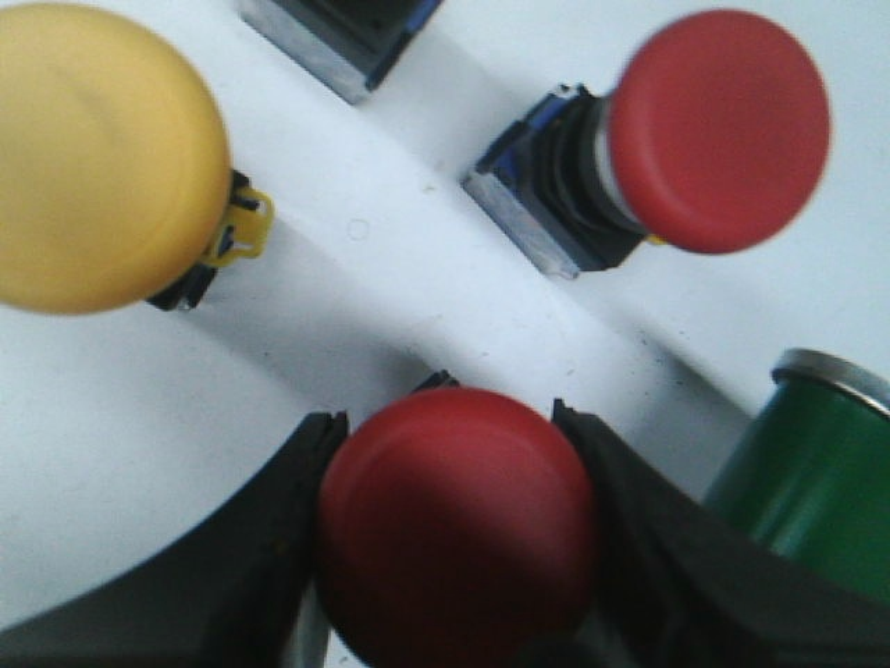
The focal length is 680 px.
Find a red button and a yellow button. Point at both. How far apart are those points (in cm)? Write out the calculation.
Red button: pixel (456, 536), depth: about 8.9 cm
Yellow button: pixel (104, 155), depth: about 8.3 cm
Offset across the image: about 6.4 cm
Depth offset = 8.9 - 8.3 = 0.6 cm
Total distance = sqrt(offset across the image^2 + depth offset^2) = sqrt(6.4^2 + 0.6^2) = 6.4 cm
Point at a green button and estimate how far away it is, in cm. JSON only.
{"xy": [814, 480], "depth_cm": 11.9}
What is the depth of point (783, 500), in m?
0.120
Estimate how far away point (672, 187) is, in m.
0.103
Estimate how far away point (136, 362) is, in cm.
15.4
